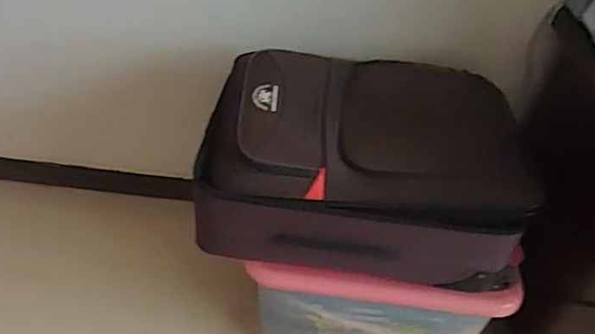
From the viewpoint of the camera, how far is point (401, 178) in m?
1.019

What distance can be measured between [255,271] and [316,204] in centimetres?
21.4

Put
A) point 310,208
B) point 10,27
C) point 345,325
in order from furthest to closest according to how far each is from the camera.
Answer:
1. point 10,27
2. point 345,325
3. point 310,208

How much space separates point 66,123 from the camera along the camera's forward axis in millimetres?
1543

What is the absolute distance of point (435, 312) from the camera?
115.4cm

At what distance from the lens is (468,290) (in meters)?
1.083

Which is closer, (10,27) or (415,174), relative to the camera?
(415,174)

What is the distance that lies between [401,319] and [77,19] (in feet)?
3.473

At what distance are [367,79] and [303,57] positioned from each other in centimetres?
13.7

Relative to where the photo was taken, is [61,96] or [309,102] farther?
[61,96]

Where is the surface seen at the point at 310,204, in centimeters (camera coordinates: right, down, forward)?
(2.3, 6.6, 97.9)

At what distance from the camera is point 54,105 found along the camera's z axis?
151.3cm

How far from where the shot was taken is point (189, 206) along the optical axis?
1.586 m

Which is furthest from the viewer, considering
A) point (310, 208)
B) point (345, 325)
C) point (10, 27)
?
point (10, 27)

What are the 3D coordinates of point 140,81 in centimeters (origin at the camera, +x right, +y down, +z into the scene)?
(-40.4, -22.0, 142.5)

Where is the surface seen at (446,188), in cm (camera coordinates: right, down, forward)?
(26.5, 3.8, 100.4)

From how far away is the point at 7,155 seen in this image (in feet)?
5.268

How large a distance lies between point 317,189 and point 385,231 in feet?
0.460

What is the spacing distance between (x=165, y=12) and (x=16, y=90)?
1.533ft

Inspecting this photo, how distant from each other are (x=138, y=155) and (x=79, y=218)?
0.249 meters

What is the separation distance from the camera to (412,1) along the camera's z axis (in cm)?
159.7

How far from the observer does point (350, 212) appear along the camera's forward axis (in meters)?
0.977

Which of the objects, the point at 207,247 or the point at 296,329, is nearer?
the point at 207,247
